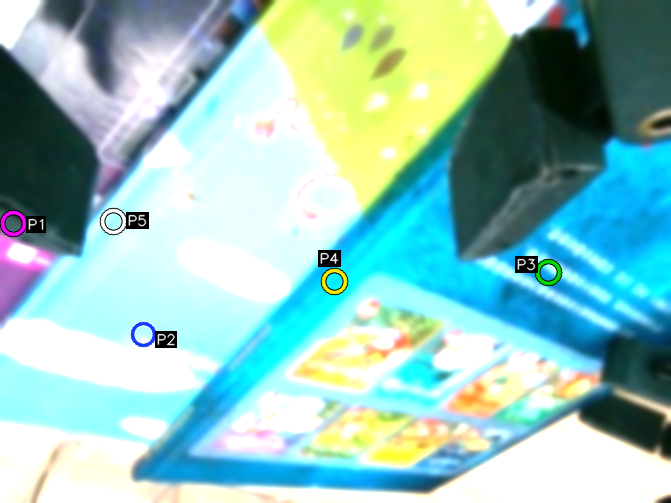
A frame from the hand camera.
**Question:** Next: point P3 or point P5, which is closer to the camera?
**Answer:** The nearer one is point P5.

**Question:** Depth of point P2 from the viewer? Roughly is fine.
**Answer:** About 151 millimeters.

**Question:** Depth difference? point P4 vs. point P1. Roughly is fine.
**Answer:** 76 millimeters, approximately.

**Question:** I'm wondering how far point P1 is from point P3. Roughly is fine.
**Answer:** Around 164 millimeters, point to point.

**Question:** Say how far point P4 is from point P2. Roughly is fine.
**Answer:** Close to 66 millimeters.

